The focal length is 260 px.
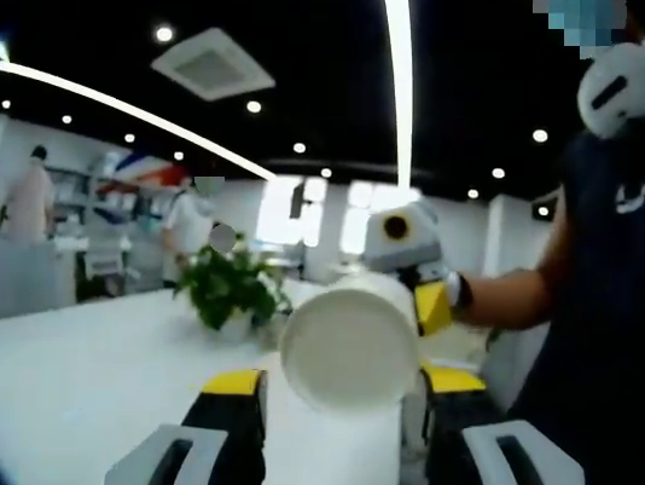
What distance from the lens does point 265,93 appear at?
3.083 meters

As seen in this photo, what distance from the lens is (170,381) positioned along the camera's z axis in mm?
477

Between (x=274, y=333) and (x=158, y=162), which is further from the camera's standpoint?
(x=158, y=162)

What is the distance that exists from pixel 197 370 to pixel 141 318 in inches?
16.55

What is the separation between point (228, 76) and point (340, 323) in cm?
256.6

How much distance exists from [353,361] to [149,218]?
527.8cm

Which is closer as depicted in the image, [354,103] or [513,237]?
[354,103]

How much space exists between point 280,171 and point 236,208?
1.602m

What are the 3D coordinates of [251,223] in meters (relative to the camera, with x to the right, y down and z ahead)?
(-1.851, -0.520, 6.588)

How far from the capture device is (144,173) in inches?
179.23

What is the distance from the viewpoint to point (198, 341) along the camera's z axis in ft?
2.387

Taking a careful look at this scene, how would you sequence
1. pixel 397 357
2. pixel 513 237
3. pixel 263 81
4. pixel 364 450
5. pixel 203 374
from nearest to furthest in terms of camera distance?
pixel 397 357, pixel 364 450, pixel 203 374, pixel 263 81, pixel 513 237

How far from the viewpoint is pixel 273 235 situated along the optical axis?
6.389 m

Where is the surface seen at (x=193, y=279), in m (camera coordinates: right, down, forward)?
(-0.398, 0.109, 0.718)

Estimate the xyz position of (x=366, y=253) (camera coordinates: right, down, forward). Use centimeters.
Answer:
(4.4, 1.1, 25.5)

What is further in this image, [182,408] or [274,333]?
[274,333]

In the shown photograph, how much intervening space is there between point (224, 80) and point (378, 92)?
1769 millimetres

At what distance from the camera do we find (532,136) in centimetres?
232.5

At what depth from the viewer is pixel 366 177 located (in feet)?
19.255

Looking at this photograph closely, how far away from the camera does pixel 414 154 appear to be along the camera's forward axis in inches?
163.56

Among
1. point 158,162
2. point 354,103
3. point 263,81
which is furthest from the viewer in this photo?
point 158,162

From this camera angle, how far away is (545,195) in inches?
140.65

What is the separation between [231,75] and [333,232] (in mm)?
4451
